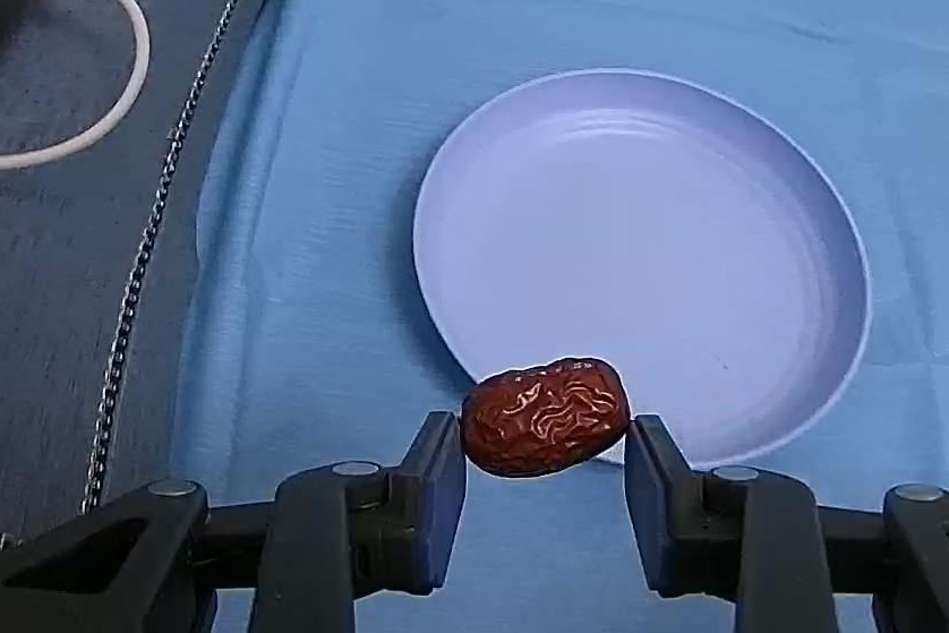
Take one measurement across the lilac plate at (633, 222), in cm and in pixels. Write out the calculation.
Real size ≈ 20.0 cm
Opposite edges: (429, 170), (865, 342)
Size in the image = √((865 - 429)² + (342 - 170)²) = 469 px
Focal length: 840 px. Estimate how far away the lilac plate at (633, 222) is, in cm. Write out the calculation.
Distance from the camera = focal length × real size / size in the image = 840 × 20.0 / 469 = 35.8 cm
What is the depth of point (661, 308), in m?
0.358
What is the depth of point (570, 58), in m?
0.446
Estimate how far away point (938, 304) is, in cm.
38.5
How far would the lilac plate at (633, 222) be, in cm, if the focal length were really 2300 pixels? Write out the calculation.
Distance from the camera = focal length × real size / size in the image = 2300 × 20.0 / 469 = 98.1 cm
